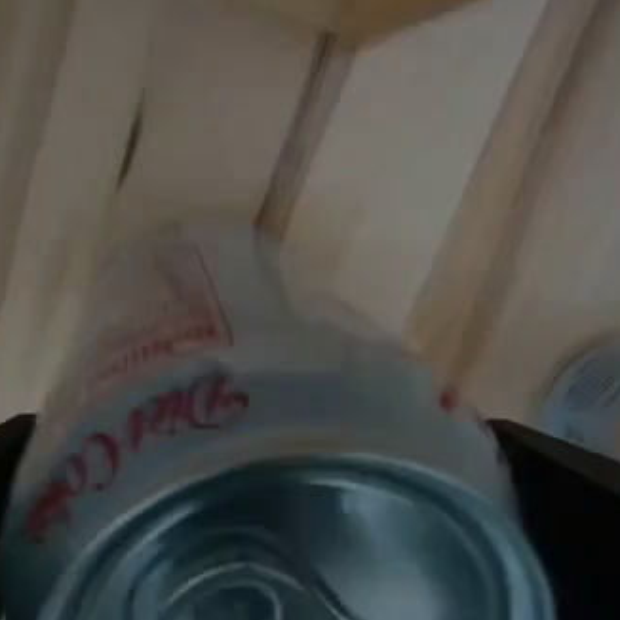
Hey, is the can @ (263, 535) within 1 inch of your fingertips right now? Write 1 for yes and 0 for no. 0
